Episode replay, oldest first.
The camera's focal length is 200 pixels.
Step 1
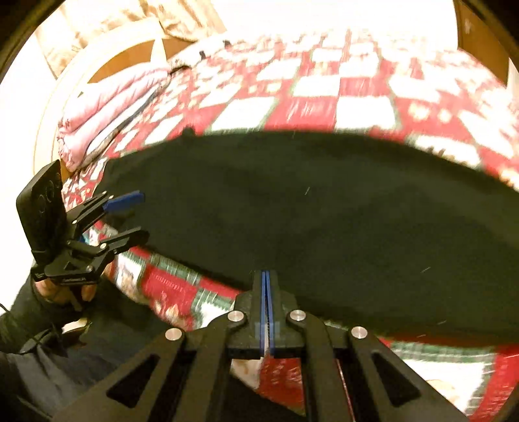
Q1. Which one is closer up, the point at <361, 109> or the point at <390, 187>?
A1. point at <390, 187>

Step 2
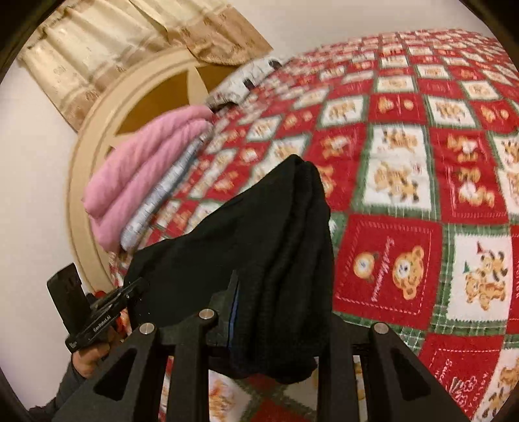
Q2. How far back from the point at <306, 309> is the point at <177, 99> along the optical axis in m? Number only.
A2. 0.768

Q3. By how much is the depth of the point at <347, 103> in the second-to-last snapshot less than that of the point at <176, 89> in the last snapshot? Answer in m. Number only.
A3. 0.608

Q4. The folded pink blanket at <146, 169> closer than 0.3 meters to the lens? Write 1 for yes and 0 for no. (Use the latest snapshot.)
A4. 0

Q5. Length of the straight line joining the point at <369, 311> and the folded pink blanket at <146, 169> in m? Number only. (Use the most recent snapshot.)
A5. 0.605

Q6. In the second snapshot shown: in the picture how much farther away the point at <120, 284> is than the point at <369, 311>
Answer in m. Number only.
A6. 0.348

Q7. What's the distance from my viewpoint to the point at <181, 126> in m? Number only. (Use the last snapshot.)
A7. 0.555

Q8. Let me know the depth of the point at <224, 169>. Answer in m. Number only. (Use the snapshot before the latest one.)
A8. 0.193

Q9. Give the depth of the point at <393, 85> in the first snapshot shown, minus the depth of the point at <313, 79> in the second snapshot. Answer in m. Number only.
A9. -0.240

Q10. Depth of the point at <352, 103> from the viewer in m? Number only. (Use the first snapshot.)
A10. 0.216

